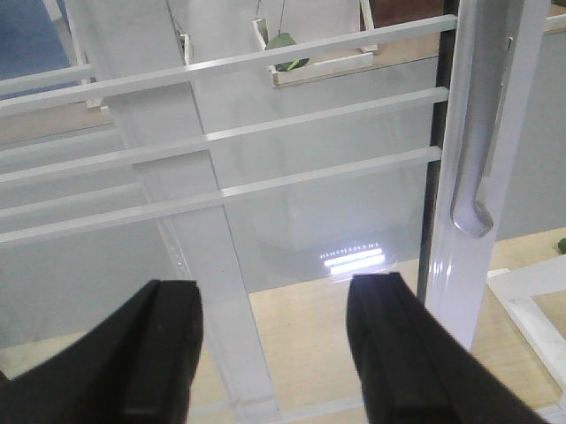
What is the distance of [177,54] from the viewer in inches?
14.18

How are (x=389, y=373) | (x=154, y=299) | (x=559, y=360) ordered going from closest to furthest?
(x=389, y=373) → (x=154, y=299) → (x=559, y=360)

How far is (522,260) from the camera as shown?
53.76 inches

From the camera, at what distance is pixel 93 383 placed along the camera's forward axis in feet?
0.241

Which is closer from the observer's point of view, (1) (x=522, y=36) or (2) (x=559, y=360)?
(1) (x=522, y=36)

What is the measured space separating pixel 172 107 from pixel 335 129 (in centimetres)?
14.9

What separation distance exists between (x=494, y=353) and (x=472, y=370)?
4.042 feet

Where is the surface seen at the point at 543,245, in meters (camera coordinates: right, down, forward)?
(0.867, 0.165, 1.416)

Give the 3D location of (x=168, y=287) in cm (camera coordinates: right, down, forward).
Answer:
(-2.6, 2.4, 11.0)

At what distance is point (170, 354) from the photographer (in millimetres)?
89

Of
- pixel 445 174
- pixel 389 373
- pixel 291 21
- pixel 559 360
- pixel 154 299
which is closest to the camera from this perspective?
pixel 389 373

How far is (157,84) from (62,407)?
1.060ft

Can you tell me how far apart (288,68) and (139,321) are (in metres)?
0.305

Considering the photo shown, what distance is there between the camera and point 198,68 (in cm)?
36.1

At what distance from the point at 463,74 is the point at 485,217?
0.557 ft

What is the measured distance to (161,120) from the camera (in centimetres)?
38.3

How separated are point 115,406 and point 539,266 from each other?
3.838 ft

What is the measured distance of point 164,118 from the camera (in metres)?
0.383

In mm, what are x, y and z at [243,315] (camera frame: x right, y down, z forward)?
(-35, 153, 548)

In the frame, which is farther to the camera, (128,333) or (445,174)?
(445,174)

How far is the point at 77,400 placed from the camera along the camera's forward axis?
0.069 meters

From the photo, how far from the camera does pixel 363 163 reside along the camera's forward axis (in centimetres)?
43.6

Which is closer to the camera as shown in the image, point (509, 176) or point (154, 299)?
point (154, 299)
